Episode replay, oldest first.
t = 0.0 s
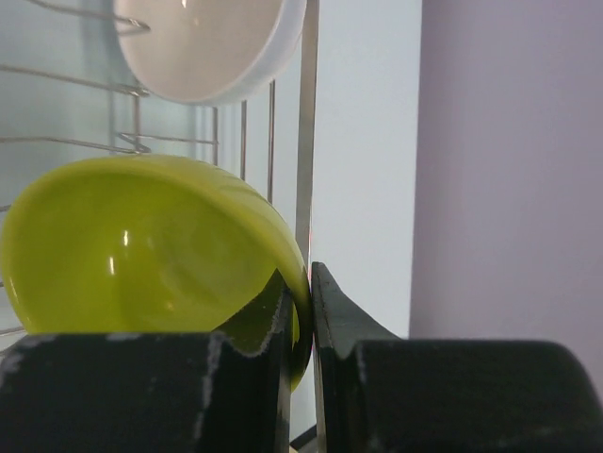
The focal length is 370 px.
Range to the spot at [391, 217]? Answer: 0.523m
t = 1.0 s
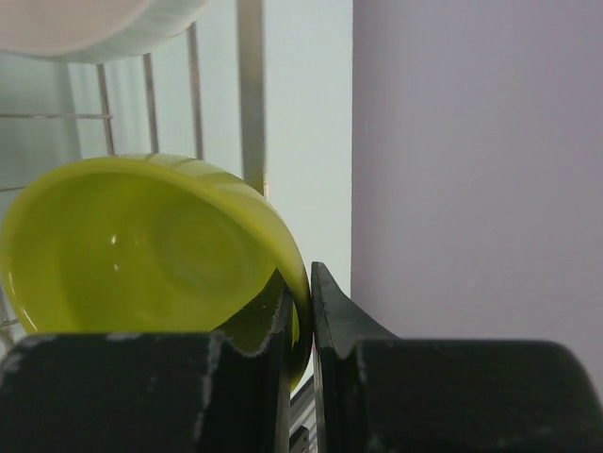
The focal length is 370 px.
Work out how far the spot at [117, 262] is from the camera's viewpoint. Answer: 0.159m
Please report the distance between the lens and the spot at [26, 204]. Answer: 0.116m
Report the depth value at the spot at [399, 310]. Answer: 0.596m
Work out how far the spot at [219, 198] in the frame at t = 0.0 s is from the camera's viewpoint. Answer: 0.108m
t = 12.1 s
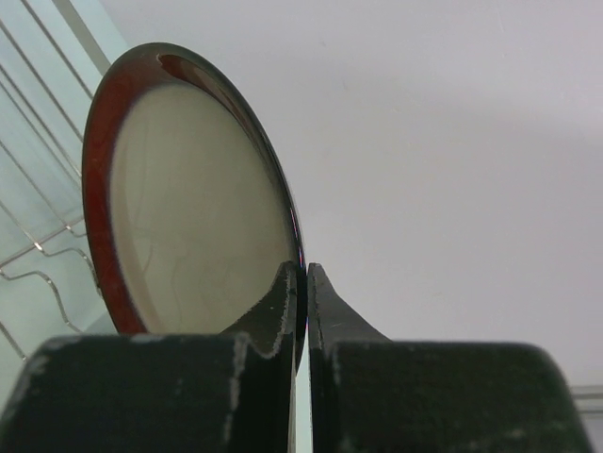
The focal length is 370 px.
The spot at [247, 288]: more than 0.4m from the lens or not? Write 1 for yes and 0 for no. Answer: 0
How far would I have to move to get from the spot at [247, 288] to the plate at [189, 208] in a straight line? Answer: 0.056m
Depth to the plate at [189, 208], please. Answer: 0.205m
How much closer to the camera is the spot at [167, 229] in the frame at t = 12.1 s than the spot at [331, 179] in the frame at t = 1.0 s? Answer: 0.243m
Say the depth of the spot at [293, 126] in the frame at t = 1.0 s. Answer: 0.376m
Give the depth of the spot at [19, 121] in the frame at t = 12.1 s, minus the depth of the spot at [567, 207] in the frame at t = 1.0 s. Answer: -0.124m
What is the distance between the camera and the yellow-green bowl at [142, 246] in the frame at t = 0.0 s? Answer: 0.165m
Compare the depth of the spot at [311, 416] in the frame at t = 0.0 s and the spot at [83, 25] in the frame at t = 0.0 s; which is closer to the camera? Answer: the spot at [83, 25] in the frame at t = 0.0 s
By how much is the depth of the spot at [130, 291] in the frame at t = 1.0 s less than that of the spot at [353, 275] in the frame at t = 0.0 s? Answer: 0.310m
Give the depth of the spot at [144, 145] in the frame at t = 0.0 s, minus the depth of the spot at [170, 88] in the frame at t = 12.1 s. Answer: 0.086m
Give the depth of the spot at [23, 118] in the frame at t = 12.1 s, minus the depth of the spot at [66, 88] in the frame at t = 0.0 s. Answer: 0.082m
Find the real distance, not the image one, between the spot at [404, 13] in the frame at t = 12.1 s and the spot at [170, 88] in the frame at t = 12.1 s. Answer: 0.259m
